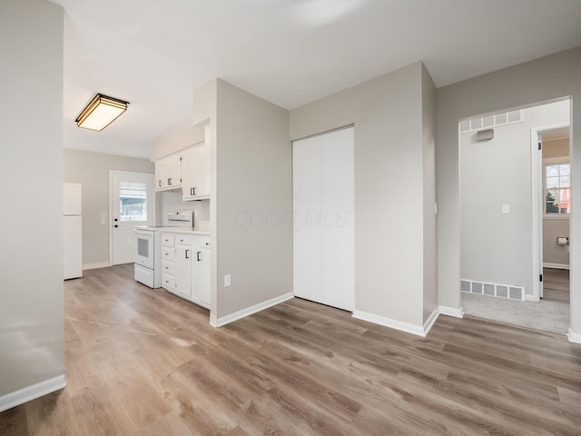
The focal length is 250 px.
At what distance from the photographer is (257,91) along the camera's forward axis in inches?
115

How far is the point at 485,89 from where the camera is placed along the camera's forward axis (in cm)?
258

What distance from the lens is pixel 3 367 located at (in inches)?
58.2

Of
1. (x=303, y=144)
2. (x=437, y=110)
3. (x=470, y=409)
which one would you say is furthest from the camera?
(x=303, y=144)

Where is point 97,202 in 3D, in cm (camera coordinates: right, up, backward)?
(-424, 35, -555)

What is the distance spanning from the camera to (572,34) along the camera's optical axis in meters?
2.01

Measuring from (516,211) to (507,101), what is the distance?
1.64 meters

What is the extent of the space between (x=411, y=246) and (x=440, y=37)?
1.76m

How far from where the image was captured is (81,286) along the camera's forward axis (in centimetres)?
405

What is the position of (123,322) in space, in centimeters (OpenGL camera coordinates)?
(-177, -111, -267)

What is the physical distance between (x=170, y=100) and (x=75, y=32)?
1229 mm

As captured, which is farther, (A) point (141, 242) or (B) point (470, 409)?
(A) point (141, 242)

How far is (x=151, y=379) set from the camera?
1765 mm

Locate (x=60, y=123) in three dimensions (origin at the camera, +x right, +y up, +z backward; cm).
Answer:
(-154, 63, -169)

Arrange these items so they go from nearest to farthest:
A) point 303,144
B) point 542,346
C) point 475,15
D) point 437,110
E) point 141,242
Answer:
1. point 475,15
2. point 542,346
3. point 437,110
4. point 303,144
5. point 141,242

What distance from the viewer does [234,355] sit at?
206 cm

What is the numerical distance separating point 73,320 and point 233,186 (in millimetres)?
2258

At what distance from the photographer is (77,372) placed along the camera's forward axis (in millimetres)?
1830

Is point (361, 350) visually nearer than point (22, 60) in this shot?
No

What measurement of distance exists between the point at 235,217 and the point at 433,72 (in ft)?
8.26

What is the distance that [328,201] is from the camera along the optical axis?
10.4 ft

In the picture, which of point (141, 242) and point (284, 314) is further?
point (141, 242)

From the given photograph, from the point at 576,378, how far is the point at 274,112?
3629 millimetres
